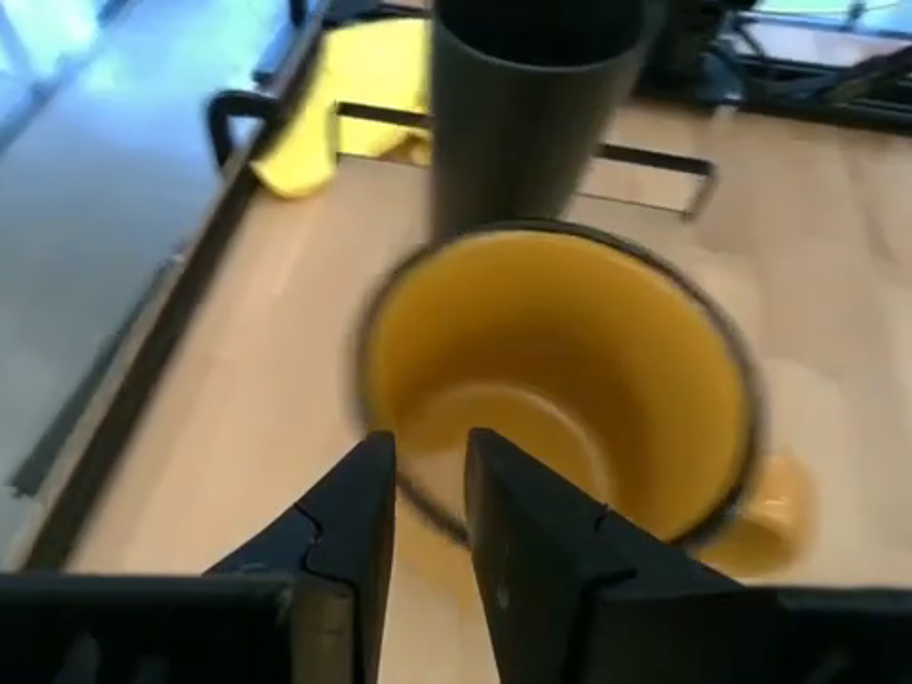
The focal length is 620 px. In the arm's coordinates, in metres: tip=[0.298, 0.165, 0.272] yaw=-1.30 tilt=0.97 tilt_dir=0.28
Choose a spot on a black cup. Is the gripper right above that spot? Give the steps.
Black cup: pixel (500, 145)
Spot straight below the gripper: (399, 681)
Gap right in the picture ≈ 0.035 m
Gap up in the picture ≈ 0.144 m
Picture right, in the arm's axes = (cos(yaw), sin(yaw)) = (cos(-1.30), sin(-1.30)) = (0.267, -0.964)
Picture up, in the arm's axes = (-sin(yaw), cos(yaw)) = (0.964, 0.267)
Move = gap right · picture right + gap up · picture up = 0.035 · (0.267, -0.964) + 0.144 · (0.964, 0.267) = (0.148, 0.005) m
New position = tip + move = (0.298, 0.165) + (0.148, 0.005) = (0.446, 0.170) m
Length of the move = √(0.148² + 0.005²) = 0.148 m
Lined up (within 0.02 m)? 0.148 ≥ 0.02, so no
